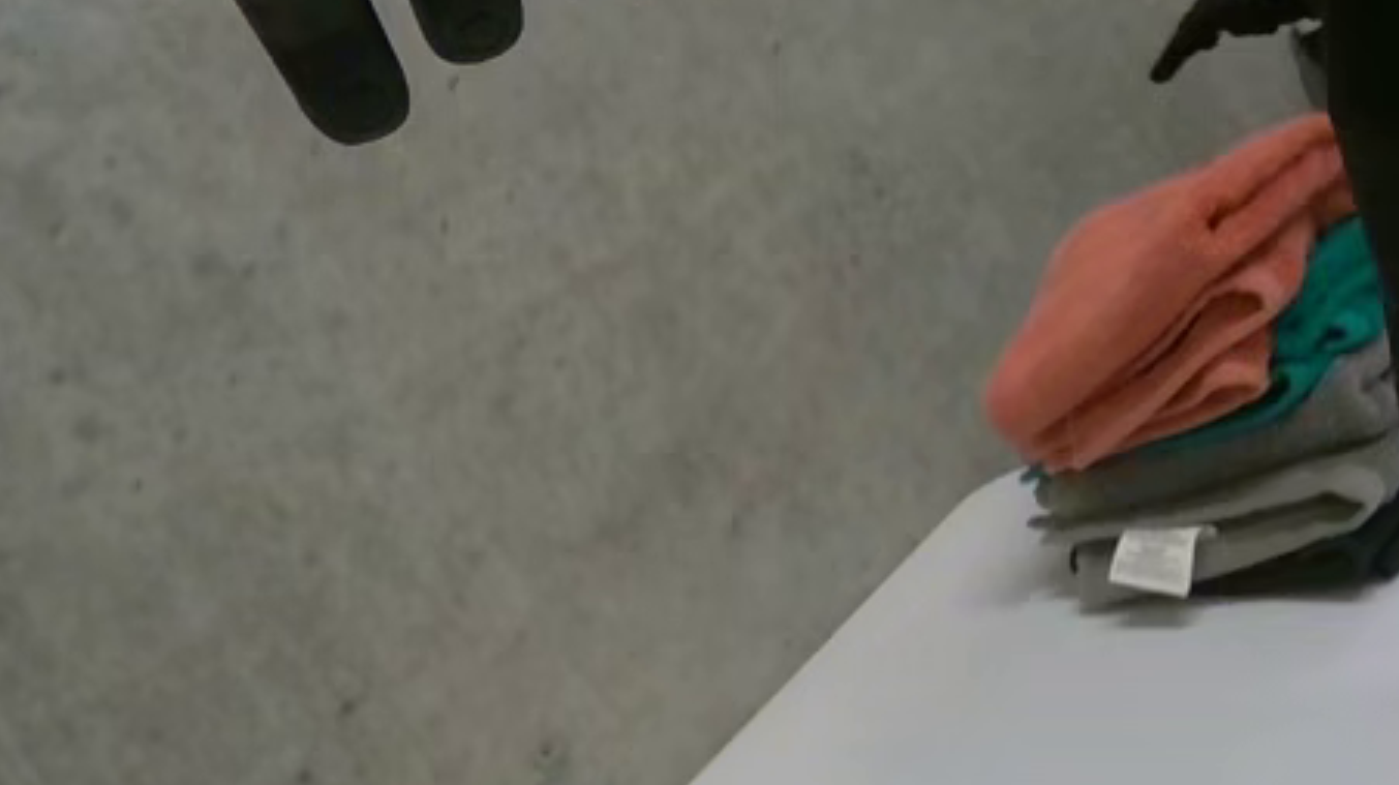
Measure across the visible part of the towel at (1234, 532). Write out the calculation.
Real span: about 3.7 cm
Opposite edges: (1224, 489), (1243, 564)
Apparent span = sqrt((1243 - 1224)^2 + (564 - 489)^2) = 77 px
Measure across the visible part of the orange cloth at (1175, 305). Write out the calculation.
Real span: about 18.8 cm
Opposite edges: (986, 393), (1313, 242)
Apparent span = sqrt((1313 - 986)^2 + (393 - 242)^2) = 360 px
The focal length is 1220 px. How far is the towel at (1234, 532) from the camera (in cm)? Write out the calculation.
Depth = focal length * real span / apparent span = 1220 * 3.7 / 77 = 58.6 cm
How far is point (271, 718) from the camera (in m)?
0.61
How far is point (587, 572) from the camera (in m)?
0.75
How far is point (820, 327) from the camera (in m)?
0.93
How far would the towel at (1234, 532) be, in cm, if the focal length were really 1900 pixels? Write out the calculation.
Depth = focal length * real span / apparent span = 1900 * 3.7 / 77 = 91.3 cm
